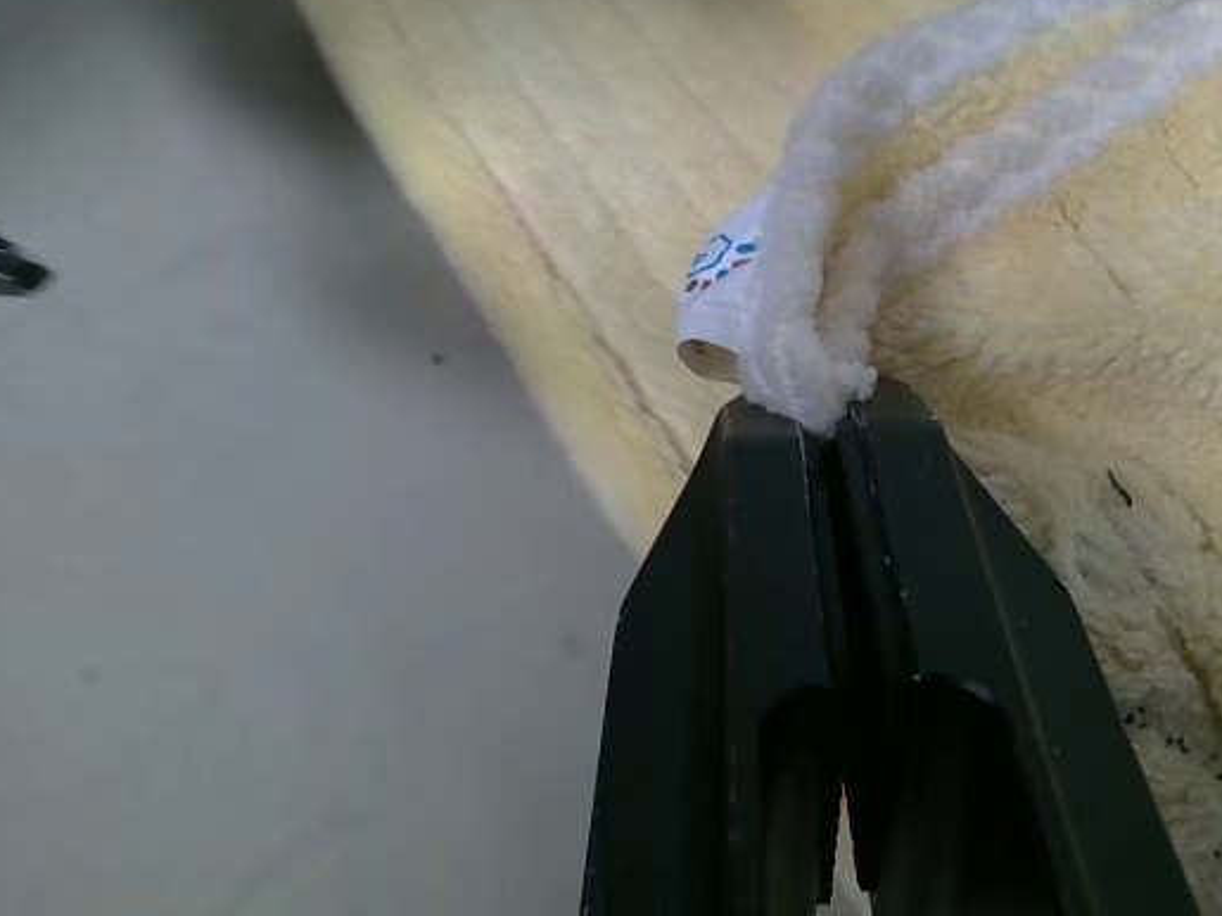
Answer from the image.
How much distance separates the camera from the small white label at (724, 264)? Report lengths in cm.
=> 9.2
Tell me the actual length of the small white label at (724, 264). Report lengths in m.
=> 0.016
